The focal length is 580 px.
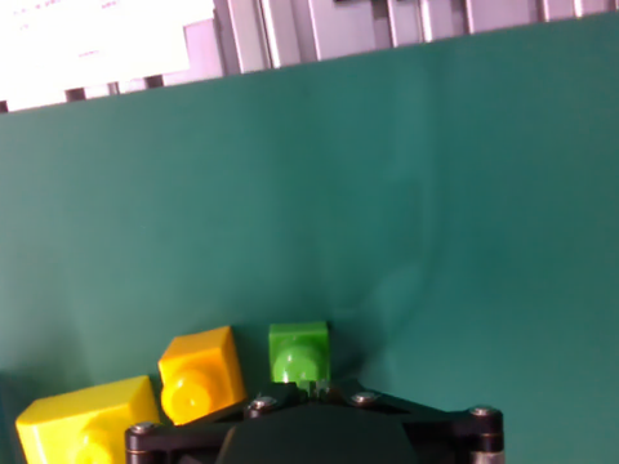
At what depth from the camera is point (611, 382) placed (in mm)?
332

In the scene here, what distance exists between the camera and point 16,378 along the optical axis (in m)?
0.32

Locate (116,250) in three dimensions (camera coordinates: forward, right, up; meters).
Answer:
(0.312, -0.102, -0.010)

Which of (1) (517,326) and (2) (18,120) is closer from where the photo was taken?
(2) (18,120)

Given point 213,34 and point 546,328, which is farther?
point 546,328

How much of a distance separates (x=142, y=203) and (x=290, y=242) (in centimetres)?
8.1

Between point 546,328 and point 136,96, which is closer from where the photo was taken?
point 136,96

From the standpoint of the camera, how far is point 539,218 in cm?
31.6

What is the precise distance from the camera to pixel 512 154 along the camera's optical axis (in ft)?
1.02

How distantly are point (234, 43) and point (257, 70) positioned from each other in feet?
0.06

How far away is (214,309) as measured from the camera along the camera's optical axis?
0.32 meters

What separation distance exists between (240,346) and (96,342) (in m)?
0.08

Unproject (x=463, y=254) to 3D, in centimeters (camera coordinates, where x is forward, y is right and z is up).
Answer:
(31.8, 8.5, -1.2)

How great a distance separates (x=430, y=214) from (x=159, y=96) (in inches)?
6.09

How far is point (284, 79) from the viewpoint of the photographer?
11.85 inches

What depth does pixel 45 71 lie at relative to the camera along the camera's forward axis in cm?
29.8

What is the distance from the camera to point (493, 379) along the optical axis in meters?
0.33

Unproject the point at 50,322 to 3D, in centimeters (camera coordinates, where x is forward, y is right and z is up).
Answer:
(31.7, -13.9, -4.9)

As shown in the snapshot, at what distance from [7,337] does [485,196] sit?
0.27m

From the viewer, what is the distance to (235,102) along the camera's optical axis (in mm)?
302

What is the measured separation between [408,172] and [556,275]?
0.335ft
